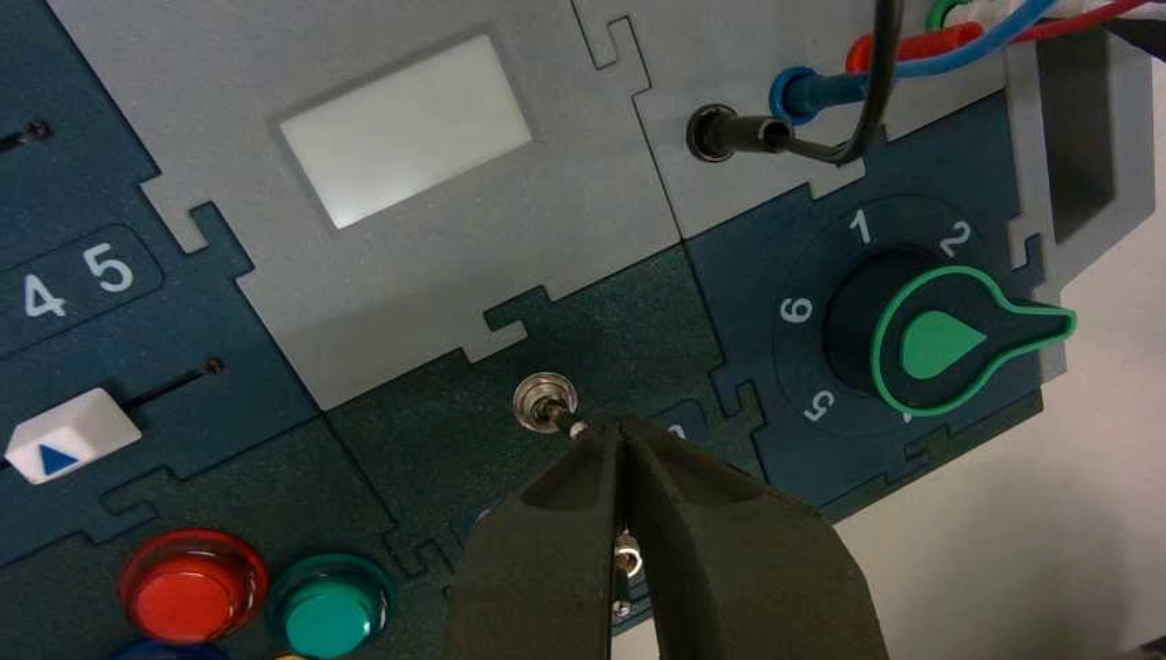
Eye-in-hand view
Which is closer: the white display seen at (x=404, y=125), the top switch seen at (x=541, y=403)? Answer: the white display
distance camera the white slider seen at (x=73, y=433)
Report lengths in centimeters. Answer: 11.9 cm
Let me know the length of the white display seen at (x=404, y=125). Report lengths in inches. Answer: 1.9 in
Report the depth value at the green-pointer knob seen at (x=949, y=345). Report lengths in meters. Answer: 0.156 m
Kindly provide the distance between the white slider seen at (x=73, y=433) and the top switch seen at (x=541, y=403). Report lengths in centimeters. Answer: 9.9 cm
